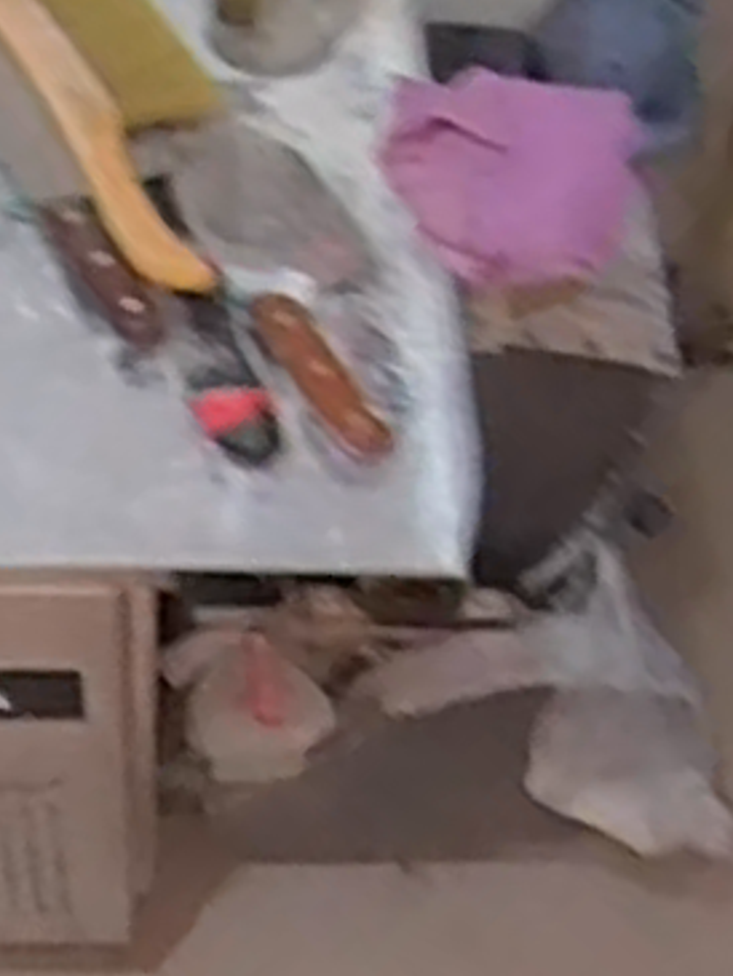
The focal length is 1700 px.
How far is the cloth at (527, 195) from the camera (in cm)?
92.9
